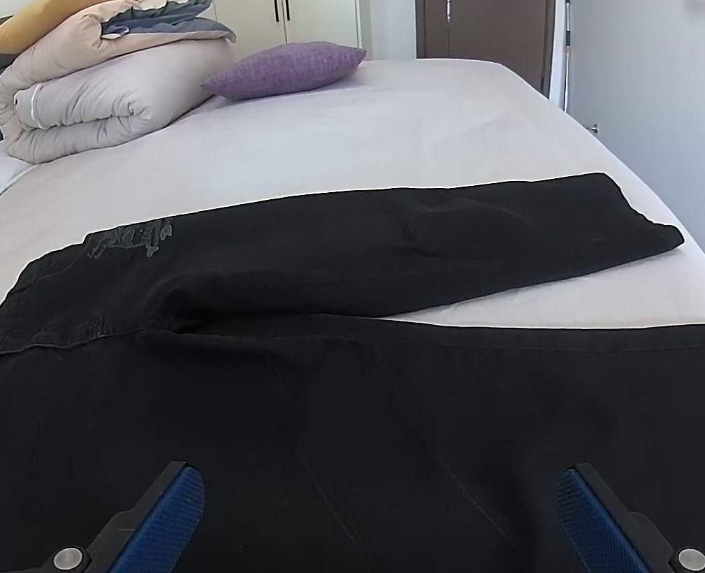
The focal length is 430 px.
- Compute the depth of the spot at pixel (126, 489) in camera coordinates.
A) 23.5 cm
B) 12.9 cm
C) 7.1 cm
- A
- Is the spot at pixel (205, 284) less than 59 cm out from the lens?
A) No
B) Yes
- B
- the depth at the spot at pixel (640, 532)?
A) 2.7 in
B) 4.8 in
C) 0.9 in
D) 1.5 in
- A
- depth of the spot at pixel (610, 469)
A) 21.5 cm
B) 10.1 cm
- A
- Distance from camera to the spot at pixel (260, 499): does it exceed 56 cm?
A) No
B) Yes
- A
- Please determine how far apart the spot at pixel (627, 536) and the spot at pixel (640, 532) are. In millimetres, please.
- 4 mm
